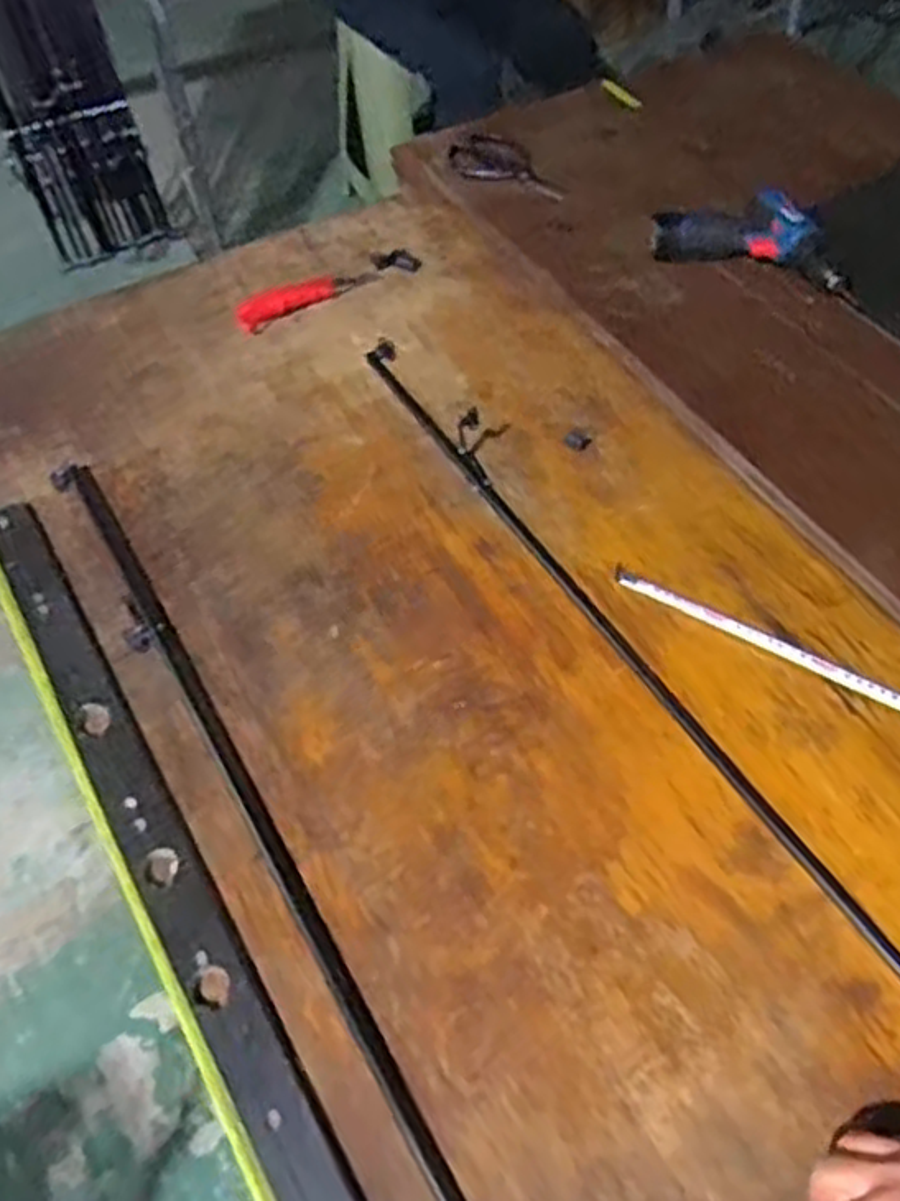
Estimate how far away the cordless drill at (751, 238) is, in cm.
117.1
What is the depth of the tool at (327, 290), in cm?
113.9
